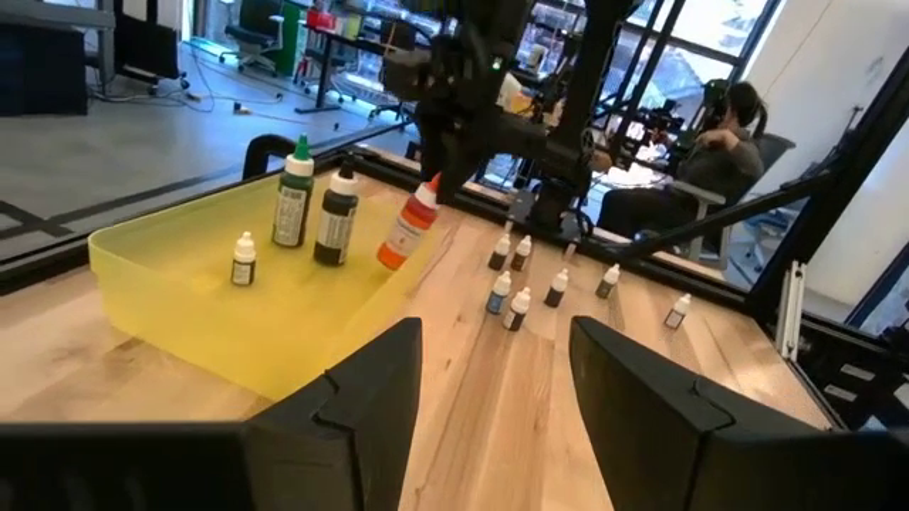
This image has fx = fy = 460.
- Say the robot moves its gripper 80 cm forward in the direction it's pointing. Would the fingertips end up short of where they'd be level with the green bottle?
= No
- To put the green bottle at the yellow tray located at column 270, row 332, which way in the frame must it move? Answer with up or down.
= down
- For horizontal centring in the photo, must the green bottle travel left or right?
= right
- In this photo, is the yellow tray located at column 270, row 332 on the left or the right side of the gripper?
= left
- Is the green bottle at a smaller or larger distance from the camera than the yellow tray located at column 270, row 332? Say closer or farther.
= farther
